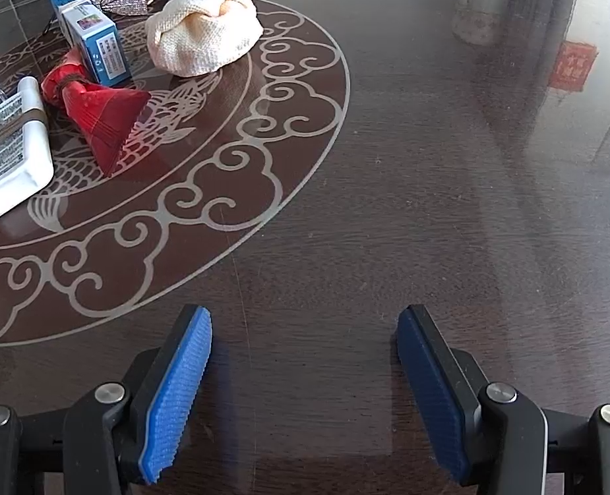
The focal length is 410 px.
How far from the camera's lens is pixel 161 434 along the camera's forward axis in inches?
2.97

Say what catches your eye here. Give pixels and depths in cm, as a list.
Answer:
- bottle [12,153]: 16.4 cm
- table [490,153]: 17.4 cm

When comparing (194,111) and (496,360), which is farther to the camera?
(194,111)

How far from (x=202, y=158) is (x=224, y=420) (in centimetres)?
11.6

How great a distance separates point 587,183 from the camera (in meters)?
0.161

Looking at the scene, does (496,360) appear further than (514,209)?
No

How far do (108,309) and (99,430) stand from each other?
0.080 m

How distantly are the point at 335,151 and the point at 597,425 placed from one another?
14.9 centimetres

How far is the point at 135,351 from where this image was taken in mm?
129

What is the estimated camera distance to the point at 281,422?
11.5cm

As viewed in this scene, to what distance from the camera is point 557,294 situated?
0.433ft

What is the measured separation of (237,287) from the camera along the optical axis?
0.467ft

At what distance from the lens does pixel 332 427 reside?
11.4 centimetres

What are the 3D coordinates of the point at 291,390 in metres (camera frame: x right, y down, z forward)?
(-0.004, 0.045, 0.121)

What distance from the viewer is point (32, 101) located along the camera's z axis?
189 mm

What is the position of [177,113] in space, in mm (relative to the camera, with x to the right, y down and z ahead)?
(-68, -70, 201)

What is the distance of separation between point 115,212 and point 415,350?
0.134 metres
